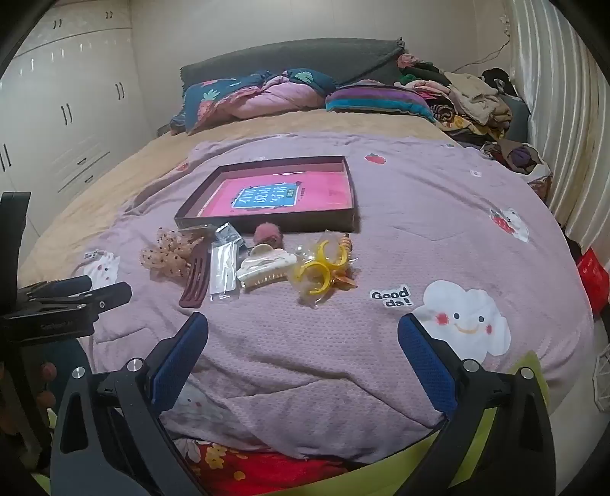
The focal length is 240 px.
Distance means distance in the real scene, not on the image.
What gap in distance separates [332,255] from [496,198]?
400mm

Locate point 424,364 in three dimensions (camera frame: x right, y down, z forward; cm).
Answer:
(5.1, 4.8, 8.0)

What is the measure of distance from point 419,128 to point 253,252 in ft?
3.12

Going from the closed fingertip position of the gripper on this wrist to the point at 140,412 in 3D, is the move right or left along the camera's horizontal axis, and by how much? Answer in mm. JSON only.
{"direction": "left", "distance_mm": 48}

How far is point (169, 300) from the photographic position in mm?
273

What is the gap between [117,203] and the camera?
23.28 inches

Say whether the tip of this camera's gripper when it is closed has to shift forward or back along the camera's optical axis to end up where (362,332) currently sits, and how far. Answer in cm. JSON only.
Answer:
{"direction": "forward", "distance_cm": 9.5}

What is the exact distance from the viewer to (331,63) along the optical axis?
1.55 metres

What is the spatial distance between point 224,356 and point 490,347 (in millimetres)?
294

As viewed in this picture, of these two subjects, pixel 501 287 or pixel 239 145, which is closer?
pixel 501 287

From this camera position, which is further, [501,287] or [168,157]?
[168,157]

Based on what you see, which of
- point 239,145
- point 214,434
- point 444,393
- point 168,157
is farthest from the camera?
point 168,157

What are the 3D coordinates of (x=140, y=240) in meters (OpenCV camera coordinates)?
(-0.314, -0.019, 0.374)

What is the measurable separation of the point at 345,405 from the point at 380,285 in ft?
0.47

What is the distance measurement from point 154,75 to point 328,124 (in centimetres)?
253.0

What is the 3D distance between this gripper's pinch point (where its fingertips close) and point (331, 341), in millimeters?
113

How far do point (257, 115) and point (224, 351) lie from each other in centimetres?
139.5

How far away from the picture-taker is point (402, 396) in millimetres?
181

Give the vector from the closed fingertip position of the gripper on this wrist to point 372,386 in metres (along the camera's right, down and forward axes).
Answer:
(0.066, 0.094, 0.062)

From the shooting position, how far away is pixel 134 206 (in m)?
0.48

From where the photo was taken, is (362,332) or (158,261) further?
(158,261)

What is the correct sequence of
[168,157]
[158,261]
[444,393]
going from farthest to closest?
[168,157]
[158,261]
[444,393]

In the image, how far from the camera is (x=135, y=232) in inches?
15.68

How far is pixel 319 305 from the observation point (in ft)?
0.84

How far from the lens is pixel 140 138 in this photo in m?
2.05

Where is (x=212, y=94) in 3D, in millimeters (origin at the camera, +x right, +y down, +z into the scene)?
(-553, -954, 1125)

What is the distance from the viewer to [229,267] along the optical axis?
294 millimetres
